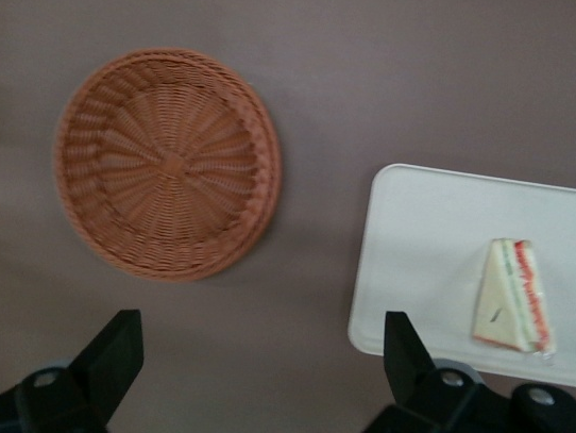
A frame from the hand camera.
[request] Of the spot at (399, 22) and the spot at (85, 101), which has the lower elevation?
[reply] spot at (399, 22)
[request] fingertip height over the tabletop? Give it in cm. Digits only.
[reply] 39.9
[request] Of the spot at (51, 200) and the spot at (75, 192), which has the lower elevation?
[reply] spot at (51, 200)
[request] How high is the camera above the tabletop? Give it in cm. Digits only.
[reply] 55.6
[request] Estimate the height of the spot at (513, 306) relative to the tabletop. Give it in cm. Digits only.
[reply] 2.7
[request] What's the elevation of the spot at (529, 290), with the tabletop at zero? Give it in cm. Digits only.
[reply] 3.0
